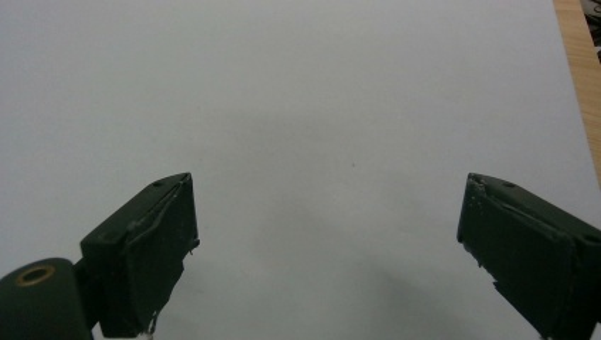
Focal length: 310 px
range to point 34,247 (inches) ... 5.1
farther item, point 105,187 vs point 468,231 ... point 105,187
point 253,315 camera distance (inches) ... 4.7
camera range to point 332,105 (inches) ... 7.0
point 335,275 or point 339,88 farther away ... point 339,88
